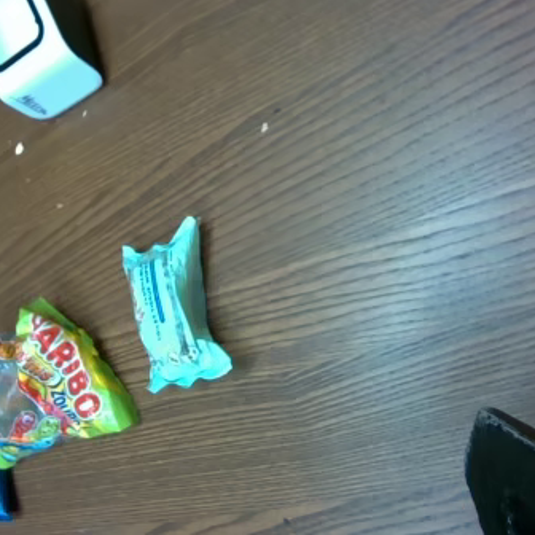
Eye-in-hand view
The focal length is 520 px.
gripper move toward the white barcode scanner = Left: 161 mm, then up: 60 mm, then forward: 396 mm.
